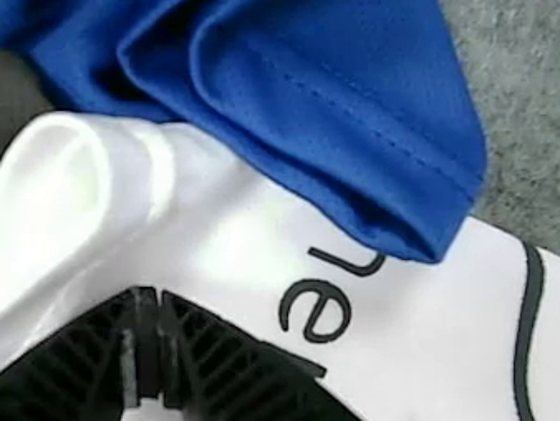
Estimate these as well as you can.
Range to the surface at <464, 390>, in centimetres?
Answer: roughly 13.9 centimetres
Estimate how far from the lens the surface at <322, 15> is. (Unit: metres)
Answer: roughly 0.125 metres
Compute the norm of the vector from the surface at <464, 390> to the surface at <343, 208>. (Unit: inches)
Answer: roughly 1.6 inches
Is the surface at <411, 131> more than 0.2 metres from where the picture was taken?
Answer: nope
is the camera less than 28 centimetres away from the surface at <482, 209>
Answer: yep
